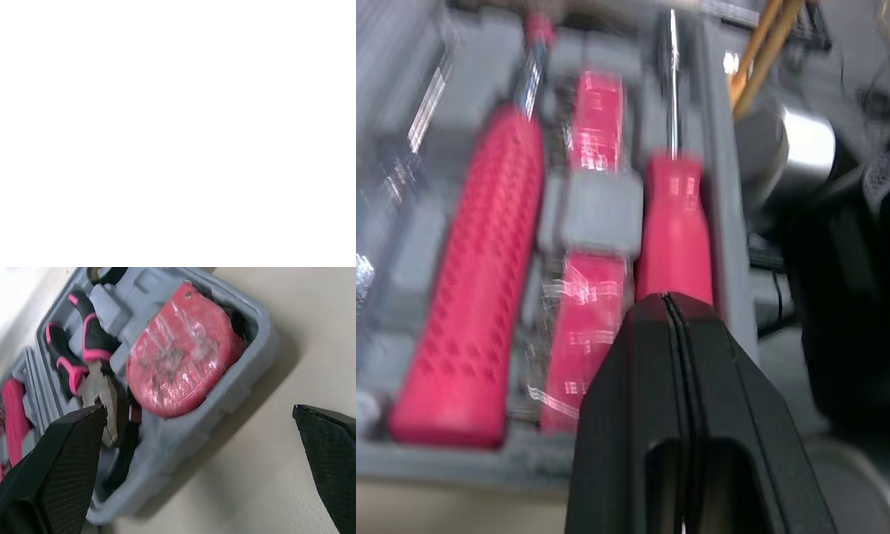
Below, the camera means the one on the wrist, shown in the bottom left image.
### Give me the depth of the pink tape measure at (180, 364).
About 121 mm.

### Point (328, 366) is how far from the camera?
Close to 105 mm.

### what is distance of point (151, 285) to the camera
It's 175 mm away.

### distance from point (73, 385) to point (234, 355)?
Straight line: 114 mm.

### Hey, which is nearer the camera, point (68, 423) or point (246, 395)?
Point (68, 423).

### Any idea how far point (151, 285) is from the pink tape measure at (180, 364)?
It's about 82 mm.

